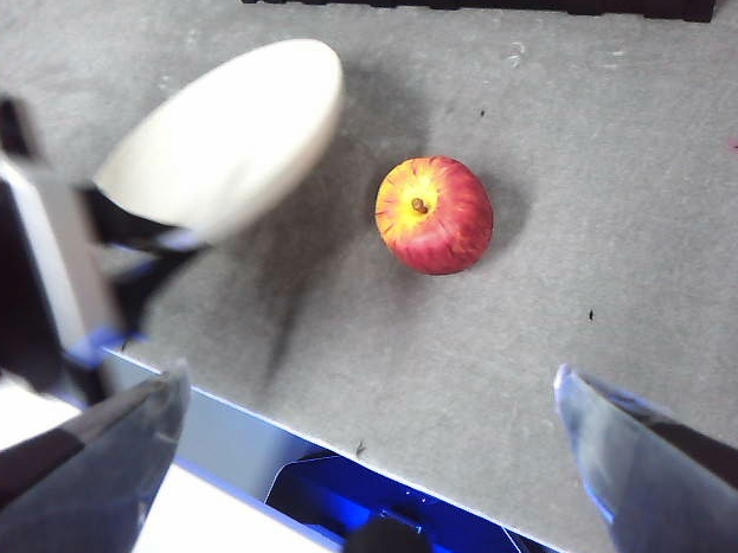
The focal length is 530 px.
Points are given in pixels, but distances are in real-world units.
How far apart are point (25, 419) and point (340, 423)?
28.6 centimetres

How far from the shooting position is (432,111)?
0.402m

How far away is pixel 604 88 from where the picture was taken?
0.359 meters

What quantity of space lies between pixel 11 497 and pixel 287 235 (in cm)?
34.4

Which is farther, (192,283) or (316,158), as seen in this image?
(192,283)

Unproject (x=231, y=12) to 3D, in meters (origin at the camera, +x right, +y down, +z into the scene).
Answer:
(-0.133, -0.256, 0.522)

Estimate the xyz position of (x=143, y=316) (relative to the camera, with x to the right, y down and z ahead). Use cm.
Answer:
(-11.8, 2.1, 28.3)

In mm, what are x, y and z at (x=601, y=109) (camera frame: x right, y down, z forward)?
(155, -111, 355)

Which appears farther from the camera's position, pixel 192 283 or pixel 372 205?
pixel 192 283

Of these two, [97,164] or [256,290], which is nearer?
[256,290]

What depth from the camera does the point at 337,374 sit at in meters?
0.361

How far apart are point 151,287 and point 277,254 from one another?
13.7 centimetres

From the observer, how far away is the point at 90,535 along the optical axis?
0.303 ft

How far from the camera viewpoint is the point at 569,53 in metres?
0.377

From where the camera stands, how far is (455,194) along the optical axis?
29.9 cm

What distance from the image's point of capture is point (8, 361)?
0.791 feet

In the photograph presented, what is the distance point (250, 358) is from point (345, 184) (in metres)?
0.148

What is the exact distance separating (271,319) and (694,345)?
0.885ft

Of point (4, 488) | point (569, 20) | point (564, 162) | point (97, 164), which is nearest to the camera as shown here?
point (4, 488)

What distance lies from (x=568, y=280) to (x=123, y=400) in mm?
279

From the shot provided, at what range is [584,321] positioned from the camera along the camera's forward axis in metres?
0.316

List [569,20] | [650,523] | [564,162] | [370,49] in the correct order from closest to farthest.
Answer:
1. [650,523]
2. [564,162]
3. [569,20]
4. [370,49]

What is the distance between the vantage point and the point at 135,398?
0.357ft
